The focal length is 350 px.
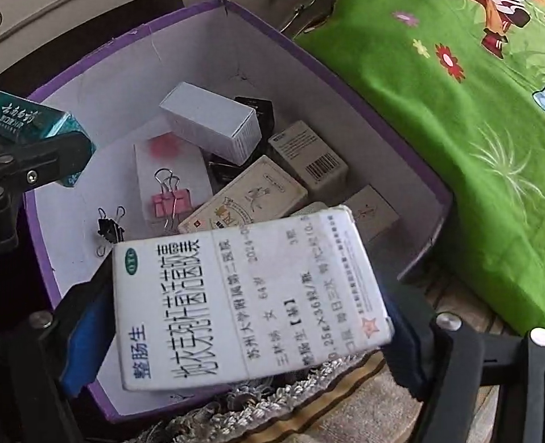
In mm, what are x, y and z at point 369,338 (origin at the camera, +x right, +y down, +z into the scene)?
(24, 30, 81)

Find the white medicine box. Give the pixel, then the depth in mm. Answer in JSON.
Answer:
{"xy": [250, 303], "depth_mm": 82}

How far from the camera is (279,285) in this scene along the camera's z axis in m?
0.09

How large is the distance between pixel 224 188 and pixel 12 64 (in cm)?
31.9

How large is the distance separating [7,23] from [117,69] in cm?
15.9

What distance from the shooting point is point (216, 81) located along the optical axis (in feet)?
1.29

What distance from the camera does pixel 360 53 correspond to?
0.23 metres

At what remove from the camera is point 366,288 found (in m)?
0.09

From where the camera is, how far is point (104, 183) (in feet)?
1.15

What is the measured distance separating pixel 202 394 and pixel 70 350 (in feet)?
0.36

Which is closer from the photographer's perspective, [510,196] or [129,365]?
[129,365]

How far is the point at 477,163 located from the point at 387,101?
0.243 ft

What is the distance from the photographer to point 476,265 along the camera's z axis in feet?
0.57

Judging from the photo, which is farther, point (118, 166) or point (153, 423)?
point (118, 166)

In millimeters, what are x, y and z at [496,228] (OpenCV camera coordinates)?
(125, 10, 169)

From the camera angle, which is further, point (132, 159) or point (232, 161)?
point (132, 159)

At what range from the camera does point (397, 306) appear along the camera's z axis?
87mm

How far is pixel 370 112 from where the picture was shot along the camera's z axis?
22.8 cm
